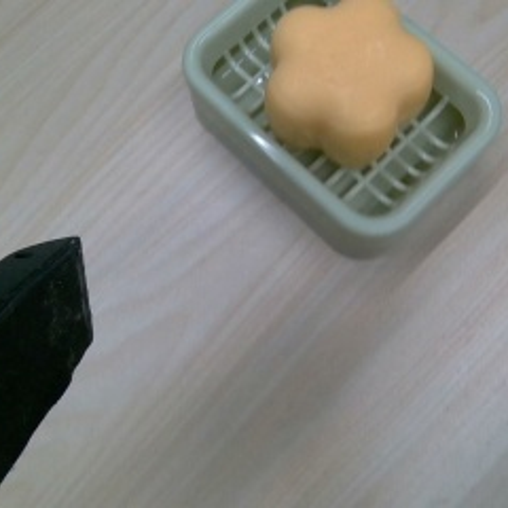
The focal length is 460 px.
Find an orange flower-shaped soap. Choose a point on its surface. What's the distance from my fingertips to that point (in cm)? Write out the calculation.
Where the fingertips would meet: at (322, 262), depth ≈ 11.2 cm
Orange flower-shaped soap: at (346, 79), depth ≈ 17.1 cm
Ahead = object depth − fingertip depth = 17.1 − 11.2 = 5.9 cm
Right of the fingertips ≈ 1.4 cm
Down from the fingertips ≈ -6.7 cm
Total distance = √(ahead² + right² + down²) = √(5.9² + 1.4² + (-6.7)²) = 9.0 cm
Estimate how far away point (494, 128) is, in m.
0.180
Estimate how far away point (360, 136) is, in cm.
17.0
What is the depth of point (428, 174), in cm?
18.0
